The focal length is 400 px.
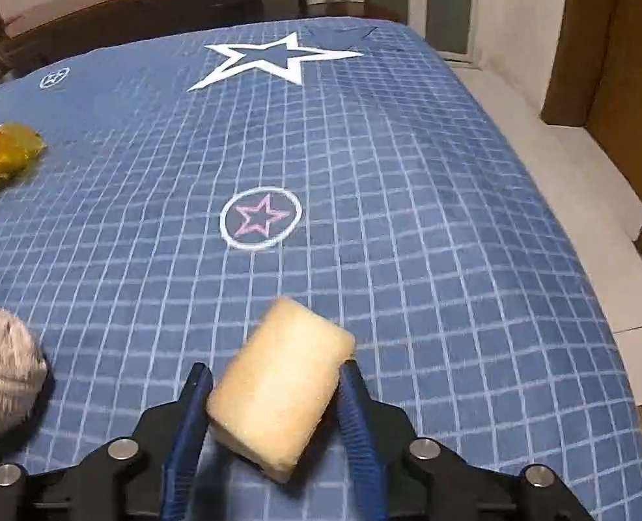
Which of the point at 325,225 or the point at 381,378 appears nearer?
the point at 381,378

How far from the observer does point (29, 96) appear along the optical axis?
0.345m

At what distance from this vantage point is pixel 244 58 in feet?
1.074

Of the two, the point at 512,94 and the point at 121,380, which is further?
the point at 512,94

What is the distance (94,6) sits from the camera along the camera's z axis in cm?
68.5

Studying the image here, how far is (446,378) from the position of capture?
5.04 inches

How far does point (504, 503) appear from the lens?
65mm

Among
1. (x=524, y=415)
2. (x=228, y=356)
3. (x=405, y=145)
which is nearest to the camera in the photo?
(x=524, y=415)

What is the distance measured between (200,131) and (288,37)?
0.188 m

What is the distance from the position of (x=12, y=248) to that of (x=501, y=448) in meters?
0.261

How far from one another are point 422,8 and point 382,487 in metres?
2.265

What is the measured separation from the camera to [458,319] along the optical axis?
0.145 meters

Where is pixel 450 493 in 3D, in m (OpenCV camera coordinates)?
(0.026, 0.044, 0.065)

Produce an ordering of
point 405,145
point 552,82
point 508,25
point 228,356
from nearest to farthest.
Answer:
point 228,356, point 405,145, point 552,82, point 508,25

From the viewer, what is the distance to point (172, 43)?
38.5cm

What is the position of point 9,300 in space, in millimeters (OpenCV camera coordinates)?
(-160, 20, 160)

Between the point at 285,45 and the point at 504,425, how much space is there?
358mm

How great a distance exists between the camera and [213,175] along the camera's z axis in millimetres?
214

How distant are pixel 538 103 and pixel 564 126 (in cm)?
16.6

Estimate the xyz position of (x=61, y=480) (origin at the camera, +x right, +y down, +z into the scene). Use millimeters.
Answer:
(-53, 47, 62)

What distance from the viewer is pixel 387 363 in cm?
13.5

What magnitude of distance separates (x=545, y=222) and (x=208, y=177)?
0.185m

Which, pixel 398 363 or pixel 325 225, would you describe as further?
pixel 325 225
